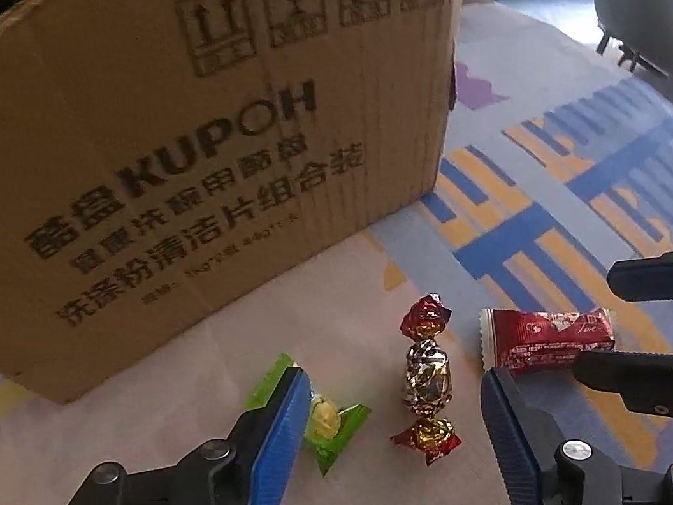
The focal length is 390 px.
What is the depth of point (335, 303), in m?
0.166
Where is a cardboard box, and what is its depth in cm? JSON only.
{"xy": [224, 93], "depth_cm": 8.8}
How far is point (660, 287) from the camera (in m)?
0.122
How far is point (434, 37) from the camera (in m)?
0.113
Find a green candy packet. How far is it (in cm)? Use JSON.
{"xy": [327, 450], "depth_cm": 12.4}
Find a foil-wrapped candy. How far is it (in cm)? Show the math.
Location: (429, 384)
Opposite edges: (416, 302), (428, 464)
Span in the image = √((428 − 416)² + (464 − 302)²) = 162 px
Physical span ≈ 5.9 cm
Depth = focal length × physical span ÷ span in the image = 390 × 5.9 ÷ 162 = 14.2 cm
